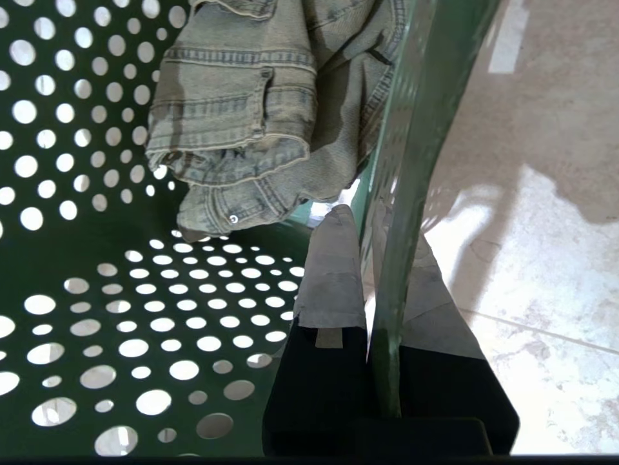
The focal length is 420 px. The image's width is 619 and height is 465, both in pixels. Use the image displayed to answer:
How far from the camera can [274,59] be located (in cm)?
30.4

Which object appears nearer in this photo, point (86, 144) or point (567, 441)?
point (86, 144)

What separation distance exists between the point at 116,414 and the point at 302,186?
0.217 meters

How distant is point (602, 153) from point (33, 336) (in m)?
0.443

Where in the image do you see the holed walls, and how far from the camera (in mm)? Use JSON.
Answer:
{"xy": [44, 194], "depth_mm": 285}

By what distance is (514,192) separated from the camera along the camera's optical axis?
37.0 cm

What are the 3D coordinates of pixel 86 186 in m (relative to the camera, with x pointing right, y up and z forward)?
(-0.165, 0.034, 0.312)

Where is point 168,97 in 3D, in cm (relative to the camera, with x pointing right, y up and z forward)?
(-11.5, 11.0, 34.0)

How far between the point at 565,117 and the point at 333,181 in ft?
0.682

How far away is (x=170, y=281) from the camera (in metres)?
0.329

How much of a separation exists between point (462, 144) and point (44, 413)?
36.5 cm

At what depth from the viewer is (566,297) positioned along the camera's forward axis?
1.235 feet

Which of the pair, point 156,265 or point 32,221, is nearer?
point 32,221

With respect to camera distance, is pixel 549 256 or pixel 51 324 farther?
pixel 549 256

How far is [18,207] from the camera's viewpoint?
0.885 feet

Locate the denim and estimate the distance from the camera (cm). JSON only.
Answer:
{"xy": [244, 117], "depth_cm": 31.9}

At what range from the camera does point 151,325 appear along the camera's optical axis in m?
0.282

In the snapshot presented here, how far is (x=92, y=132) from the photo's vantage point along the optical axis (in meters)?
0.310

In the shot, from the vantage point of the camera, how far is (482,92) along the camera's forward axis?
1.178 ft
